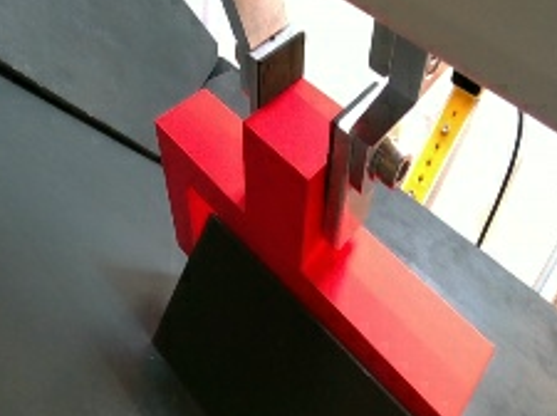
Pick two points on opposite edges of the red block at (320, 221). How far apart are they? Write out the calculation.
True size: about 15.6 cm
Edge pixels: (172, 111), (492, 349)
Apparent size = sqrt((492 - 172)^2 + (349 - 111)^2) = 399 px
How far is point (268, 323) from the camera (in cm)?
14.1
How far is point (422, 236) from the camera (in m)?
0.446
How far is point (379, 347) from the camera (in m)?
0.125
